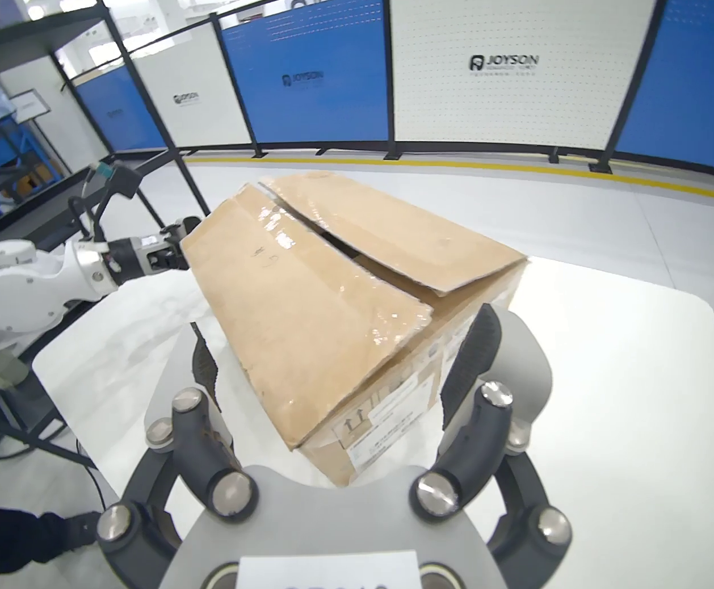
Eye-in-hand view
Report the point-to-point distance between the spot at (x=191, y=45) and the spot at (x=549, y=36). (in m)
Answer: 2.79 m
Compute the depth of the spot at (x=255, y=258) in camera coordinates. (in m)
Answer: 0.26 m
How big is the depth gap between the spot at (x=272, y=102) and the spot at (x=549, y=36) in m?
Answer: 0.87 m
